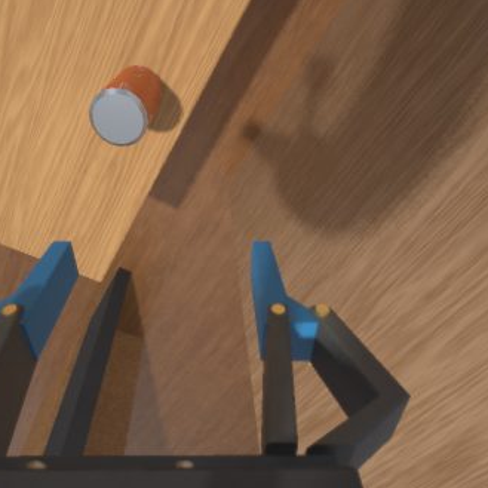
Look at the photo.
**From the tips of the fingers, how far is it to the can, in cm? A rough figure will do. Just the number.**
21

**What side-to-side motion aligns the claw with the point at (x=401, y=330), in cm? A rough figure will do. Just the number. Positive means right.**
+22

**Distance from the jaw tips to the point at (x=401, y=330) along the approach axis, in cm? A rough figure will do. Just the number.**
15

